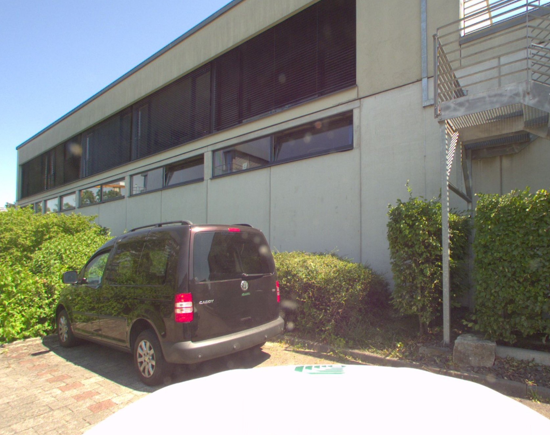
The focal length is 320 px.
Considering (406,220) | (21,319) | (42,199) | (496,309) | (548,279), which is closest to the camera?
(548,279)

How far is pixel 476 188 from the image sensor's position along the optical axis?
5731 mm

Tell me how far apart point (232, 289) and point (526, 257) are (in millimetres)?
3484

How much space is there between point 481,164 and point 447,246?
2.29 metres

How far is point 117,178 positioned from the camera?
1581cm

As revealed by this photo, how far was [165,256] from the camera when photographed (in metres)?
3.73

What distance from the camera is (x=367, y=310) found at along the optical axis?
205 inches

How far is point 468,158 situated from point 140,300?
5.91m

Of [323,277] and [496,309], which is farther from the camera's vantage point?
[323,277]

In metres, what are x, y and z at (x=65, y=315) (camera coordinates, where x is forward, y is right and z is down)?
(5.50, -3.31, 1.58)

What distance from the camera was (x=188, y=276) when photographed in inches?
140

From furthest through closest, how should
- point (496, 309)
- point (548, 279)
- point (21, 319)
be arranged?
1. point (21, 319)
2. point (496, 309)
3. point (548, 279)

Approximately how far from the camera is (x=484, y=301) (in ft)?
11.6

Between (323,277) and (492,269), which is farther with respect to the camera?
(323,277)

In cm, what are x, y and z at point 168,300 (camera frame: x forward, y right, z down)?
(344, -108, 86)

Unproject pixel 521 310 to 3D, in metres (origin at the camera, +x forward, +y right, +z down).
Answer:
(3.31, 2.88, 1.07)

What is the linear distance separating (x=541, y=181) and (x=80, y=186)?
20068 millimetres

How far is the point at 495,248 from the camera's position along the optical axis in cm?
352

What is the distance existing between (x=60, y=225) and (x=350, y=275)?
466 inches

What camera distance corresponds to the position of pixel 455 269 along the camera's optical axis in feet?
16.4

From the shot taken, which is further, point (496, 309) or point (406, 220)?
point (406, 220)

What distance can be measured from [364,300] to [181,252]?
3085mm

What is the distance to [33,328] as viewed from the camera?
6224 mm
